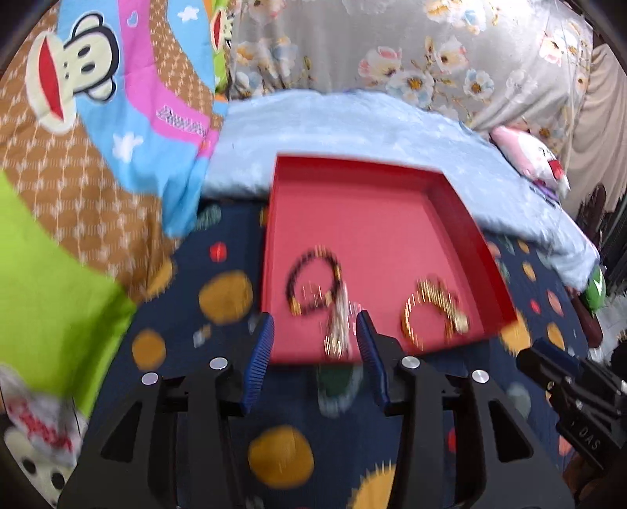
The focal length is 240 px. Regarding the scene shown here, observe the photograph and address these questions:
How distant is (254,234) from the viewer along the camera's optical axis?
0.29 metres

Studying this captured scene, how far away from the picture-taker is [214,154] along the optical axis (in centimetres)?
37.8

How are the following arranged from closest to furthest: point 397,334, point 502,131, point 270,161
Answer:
point 397,334
point 270,161
point 502,131

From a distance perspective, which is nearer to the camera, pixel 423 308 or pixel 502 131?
pixel 423 308

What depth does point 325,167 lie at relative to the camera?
305 millimetres

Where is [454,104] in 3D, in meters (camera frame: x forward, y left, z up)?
(0.827, -0.663, 0.707)

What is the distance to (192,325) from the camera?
7.83 inches

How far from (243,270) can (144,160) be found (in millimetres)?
229

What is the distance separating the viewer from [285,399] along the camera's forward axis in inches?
6.35

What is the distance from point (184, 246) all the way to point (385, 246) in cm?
24.8

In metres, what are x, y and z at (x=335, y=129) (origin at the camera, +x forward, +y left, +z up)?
(0.555, -0.055, 0.320)

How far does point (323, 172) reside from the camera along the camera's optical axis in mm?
310

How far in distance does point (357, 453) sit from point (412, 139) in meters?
0.72

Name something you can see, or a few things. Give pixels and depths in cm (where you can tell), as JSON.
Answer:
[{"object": "light blue sheet", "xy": [353, 121], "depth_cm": 65.8}, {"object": "dark bead bracelet", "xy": [312, 278]}, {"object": "cartoon monkey blanket", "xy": [78, 137]}, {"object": "red tray", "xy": [392, 196], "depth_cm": 33.3}]

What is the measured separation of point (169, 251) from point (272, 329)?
0.736ft

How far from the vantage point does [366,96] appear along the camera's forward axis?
86.7 centimetres

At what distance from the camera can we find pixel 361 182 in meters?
0.33

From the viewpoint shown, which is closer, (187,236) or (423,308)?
(423,308)
